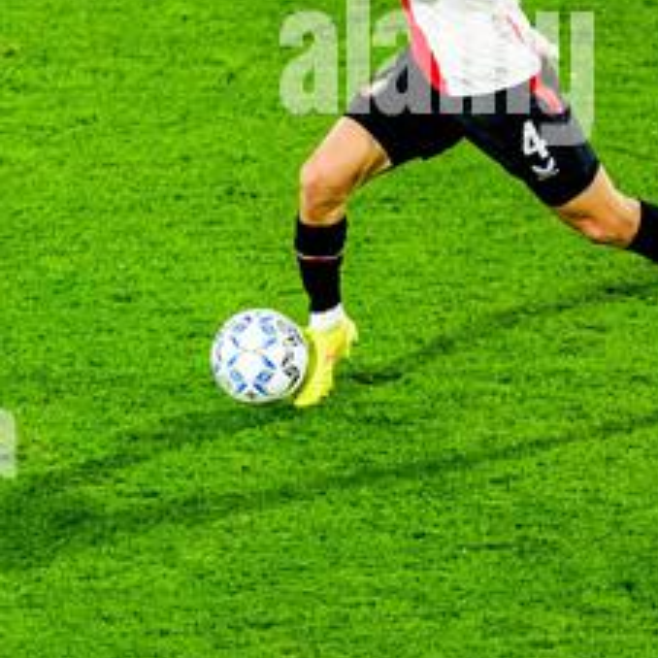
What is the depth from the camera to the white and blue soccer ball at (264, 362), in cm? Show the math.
Opposite edges: (209, 356), (309, 356)
Physical size parallel to the image plane: about 30.3 cm
Size in pixels = 309 - 209 = 100 px
Focal length: about 3650 px
Distance = focal length * physical size / size in pixels = 3650 * 30.3 / 100 = 1106.0 cm
